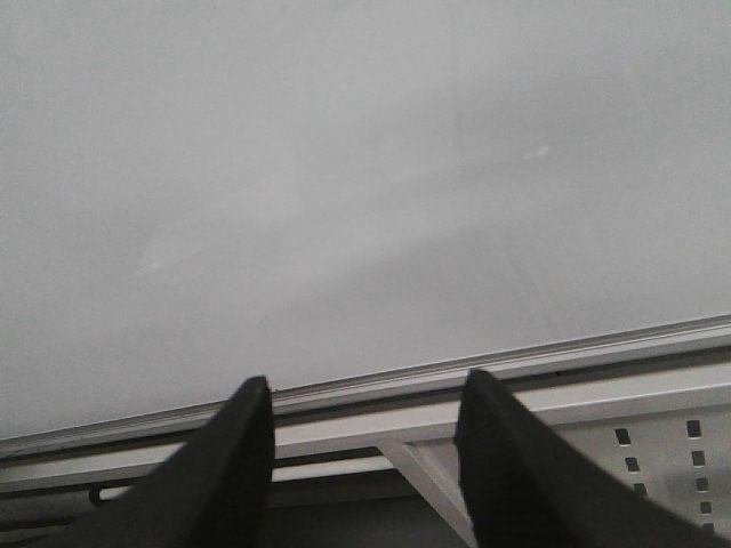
- I want to know how far pixel (416, 53) is from the bare board seen at (344, 171). Give it in inches. Leave out the unit.
= 2.2
- Is the separation between the bare board seen at (344, 171) and the camera under 21 in? Reply YES or NO.
= YES.
- Depth-wise, pixel (214, 329) or pixel (369, 454): which comes first?
= pixel (214, 329)
